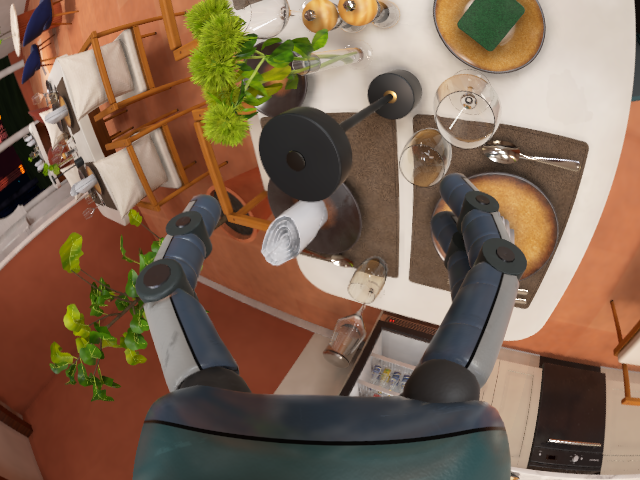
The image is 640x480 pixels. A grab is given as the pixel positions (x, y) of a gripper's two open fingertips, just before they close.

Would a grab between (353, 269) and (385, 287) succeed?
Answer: Yes

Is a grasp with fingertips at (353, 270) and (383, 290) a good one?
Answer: Yes

